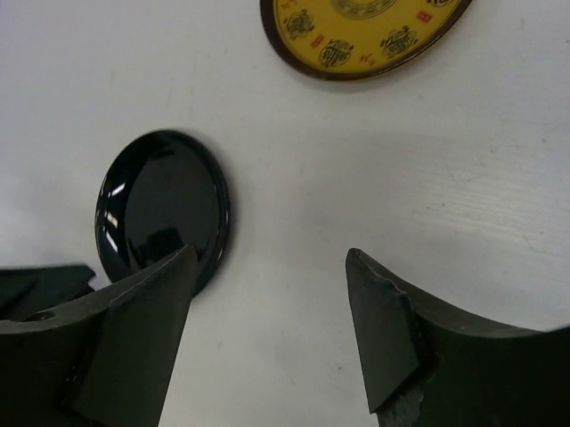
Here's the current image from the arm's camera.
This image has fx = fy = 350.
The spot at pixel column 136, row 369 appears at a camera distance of 9.1 cm.
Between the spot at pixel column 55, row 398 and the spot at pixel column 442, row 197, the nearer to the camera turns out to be the spot at pixel column 55, row 398.
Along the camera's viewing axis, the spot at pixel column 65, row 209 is 37.2 cm out.
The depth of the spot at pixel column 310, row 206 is 24.6 cm.
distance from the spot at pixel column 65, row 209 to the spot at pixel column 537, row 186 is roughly 41.7 cm
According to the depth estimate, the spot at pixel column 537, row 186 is 18.8 cm from the camera.
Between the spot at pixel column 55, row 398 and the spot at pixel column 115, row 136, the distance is 32.9 cm.
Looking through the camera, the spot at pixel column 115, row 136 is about 34.3 cm away.
